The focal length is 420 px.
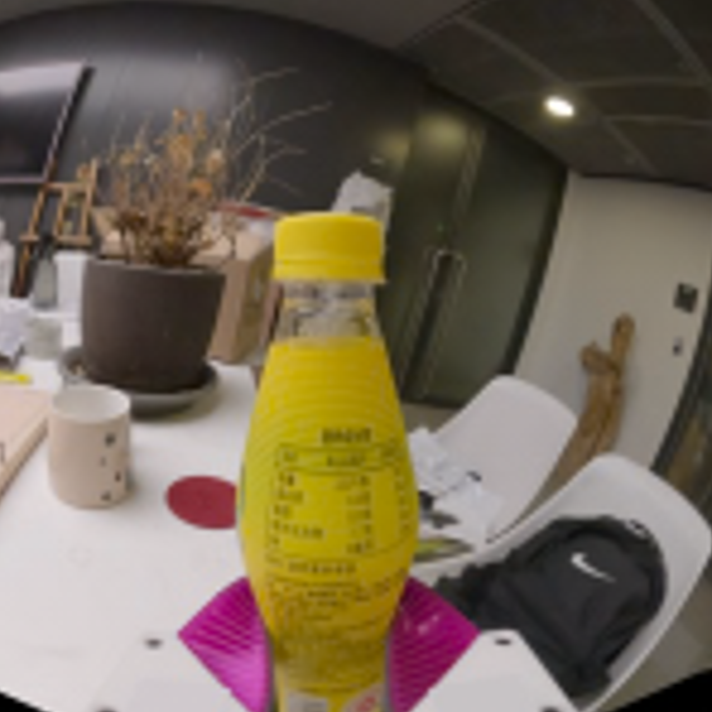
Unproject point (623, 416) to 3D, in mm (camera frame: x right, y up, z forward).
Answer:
(2193, -408, 2907)

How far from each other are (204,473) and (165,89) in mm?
2725

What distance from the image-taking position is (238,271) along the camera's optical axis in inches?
31.68

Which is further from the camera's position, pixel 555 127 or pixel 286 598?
pixel 555 127

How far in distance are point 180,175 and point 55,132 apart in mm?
2313

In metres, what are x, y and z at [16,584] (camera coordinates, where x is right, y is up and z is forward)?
(-0.256, -0.162, 0.200)

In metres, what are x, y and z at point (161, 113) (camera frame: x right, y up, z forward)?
(-1.189, 1.614, 2.144)

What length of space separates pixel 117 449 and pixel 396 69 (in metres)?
3.264

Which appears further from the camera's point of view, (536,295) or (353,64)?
(536,295)

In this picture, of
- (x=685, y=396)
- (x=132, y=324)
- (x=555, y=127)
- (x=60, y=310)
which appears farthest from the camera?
(x=555, y=127)

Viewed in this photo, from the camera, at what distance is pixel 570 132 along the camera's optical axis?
2.816 meters

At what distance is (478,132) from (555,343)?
6.688 ft

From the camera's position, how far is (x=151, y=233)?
0.540m

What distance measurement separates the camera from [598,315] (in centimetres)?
327.1

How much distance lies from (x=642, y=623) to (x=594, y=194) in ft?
13.121

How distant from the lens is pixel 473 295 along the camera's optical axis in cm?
360.7

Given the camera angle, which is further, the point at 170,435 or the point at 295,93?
the point at 295,93

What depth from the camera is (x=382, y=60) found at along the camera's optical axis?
254.9cm

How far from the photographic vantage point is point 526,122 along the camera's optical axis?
303.1 cm

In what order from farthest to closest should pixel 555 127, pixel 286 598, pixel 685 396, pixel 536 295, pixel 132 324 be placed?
1. pixel 536 295
2. pixel 555 127
3. pixel 685 396
4. pixel 132 324
5. pixel 286 598

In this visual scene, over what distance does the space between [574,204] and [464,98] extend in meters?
1.528

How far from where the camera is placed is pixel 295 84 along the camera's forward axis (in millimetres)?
2411

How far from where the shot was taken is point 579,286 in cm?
350.1
